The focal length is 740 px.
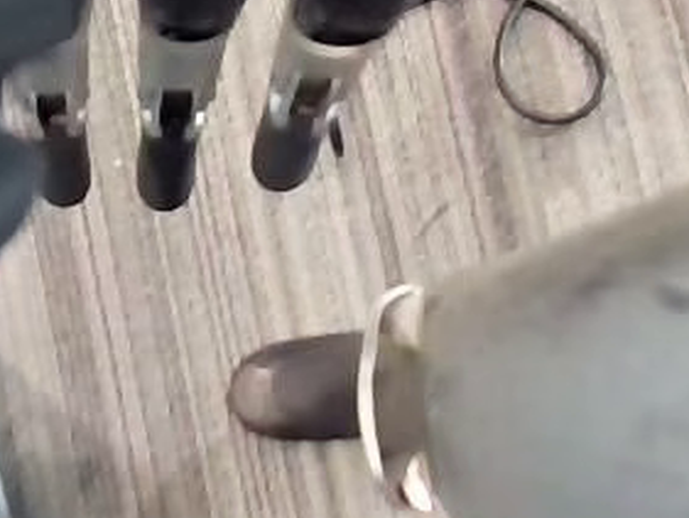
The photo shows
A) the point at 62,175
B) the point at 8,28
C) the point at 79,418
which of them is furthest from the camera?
the point at 79,418

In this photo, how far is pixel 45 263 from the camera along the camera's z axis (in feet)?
1.759

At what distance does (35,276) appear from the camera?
53.5 centimetres

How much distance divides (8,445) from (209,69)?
38.3 centimetres

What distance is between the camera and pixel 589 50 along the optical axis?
567mm

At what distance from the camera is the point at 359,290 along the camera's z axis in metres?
0.537

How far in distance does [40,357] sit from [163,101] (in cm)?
44.1

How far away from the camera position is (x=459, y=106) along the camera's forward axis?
561 millimetres

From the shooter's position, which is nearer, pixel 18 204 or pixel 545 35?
pixel 18 204

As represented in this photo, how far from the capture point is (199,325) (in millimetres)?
531

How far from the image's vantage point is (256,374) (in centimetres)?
51.6

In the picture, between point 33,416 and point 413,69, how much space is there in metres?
0.366

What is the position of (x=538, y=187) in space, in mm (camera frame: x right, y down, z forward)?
(124, -46, 552)

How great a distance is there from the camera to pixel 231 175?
0.547 m

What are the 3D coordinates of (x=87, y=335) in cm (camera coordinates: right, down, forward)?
(-19.1, 5.7, 52.8)

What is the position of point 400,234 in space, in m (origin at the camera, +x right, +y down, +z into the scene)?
(0.036, -0.016, 0.545)

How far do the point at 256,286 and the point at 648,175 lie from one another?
0.870 feet

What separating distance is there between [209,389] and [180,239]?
11.3cm

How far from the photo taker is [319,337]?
1.727 ft

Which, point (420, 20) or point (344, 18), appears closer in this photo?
point (344, 18)

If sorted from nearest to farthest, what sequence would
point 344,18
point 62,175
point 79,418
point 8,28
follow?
point 8,28, point 344,18, point 62,175, point 79,418

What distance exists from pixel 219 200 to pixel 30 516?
0.260 m
